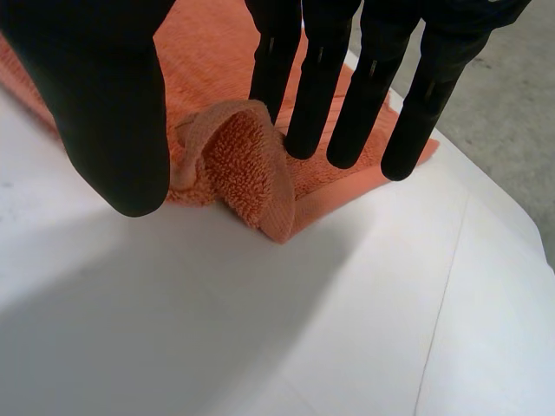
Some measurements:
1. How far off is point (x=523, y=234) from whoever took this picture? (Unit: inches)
16.3 in, roughly.
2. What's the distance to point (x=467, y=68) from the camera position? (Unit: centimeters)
I'd estimate 51.2 cm.
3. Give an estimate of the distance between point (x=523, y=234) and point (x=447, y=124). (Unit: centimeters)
Close to 21.8 cm.
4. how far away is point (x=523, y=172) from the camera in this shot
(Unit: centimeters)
Estimated at 51.9 cm.
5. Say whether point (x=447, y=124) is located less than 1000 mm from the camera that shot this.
yes
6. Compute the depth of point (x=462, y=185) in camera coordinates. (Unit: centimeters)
40.6 cm from the camera.
